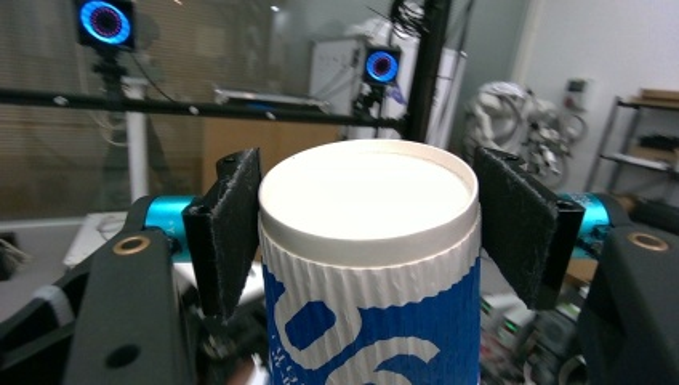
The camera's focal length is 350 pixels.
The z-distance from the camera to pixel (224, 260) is 3.1in.
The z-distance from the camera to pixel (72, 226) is 86.6in.
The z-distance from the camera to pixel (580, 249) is 3.0in.
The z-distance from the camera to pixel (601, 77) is 114.2in.
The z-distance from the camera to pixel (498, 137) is 111.7in.
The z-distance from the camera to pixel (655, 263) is 2.4in.
